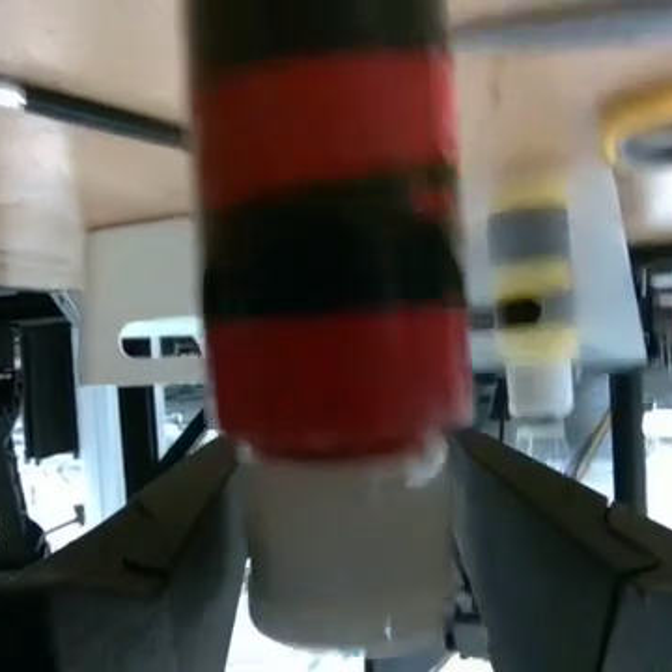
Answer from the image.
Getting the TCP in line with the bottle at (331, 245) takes 0.6 cm to the left and 4.0 cm up.
